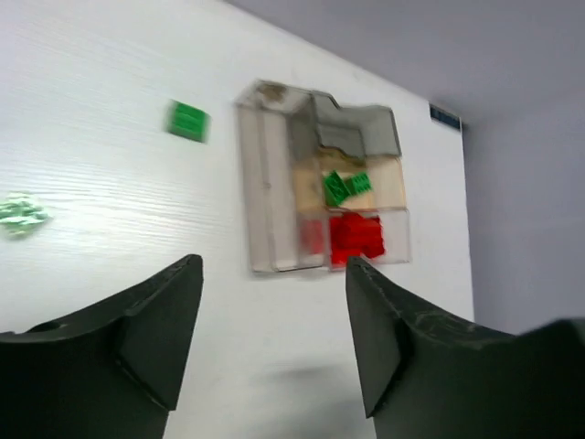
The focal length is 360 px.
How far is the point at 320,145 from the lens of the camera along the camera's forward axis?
1.493ft

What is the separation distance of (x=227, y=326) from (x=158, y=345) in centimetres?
34.1

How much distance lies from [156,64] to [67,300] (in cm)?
27.8

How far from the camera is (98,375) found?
0.069 meters

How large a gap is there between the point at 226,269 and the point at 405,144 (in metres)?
0.420

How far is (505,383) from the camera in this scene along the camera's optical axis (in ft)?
0.152

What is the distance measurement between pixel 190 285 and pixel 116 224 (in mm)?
281

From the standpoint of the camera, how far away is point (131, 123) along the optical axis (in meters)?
0.395

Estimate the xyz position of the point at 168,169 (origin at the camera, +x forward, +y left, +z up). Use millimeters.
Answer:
(412, 135, 61)

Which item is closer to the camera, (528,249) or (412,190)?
(412,190)

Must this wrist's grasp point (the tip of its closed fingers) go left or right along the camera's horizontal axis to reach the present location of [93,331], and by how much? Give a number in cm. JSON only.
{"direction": "left", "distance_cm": 3.3}

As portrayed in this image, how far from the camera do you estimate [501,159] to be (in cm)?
76.6

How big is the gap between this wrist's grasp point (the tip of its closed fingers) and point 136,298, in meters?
0.064

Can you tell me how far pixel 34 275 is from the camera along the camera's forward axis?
1.084 feet

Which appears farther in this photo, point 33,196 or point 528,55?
point 528,55

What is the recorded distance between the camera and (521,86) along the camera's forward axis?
674 mm

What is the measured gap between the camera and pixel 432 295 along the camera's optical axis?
0.647 m

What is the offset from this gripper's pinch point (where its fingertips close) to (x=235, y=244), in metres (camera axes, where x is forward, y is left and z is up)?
(0.298, 0.057, -0.010)

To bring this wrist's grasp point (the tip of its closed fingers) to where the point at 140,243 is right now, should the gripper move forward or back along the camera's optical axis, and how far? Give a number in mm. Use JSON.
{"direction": "forward", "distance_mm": 236}

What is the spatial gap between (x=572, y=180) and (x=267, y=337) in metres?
0.631

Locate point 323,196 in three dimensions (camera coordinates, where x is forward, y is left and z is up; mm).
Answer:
(447, -47, 33)

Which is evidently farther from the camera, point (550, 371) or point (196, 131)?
point (196, 131)

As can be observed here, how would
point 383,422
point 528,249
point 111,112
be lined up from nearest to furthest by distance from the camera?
point 383,422 → point 111,112 → point 528,249

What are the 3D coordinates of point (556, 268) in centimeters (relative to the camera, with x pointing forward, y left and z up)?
(66.1, -50.4, -8.5)

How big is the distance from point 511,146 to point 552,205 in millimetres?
150

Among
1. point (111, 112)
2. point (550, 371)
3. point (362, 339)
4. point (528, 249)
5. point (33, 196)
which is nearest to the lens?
point (550, 371)

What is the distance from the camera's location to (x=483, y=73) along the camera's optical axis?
0.636m
